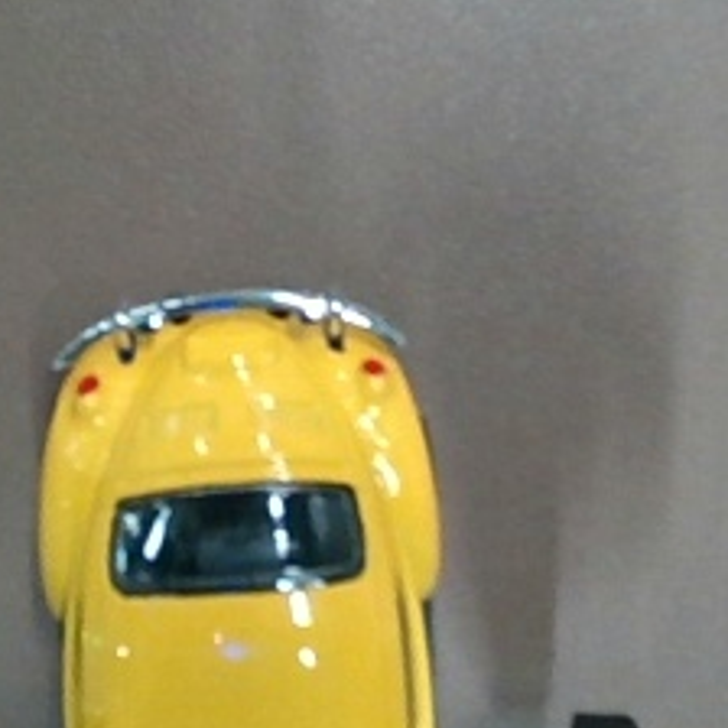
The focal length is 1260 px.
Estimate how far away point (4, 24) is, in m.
0.137
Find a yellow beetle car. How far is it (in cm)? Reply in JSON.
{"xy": [242, 518], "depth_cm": 12.2}
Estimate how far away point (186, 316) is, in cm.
13.9
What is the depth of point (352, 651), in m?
0.122
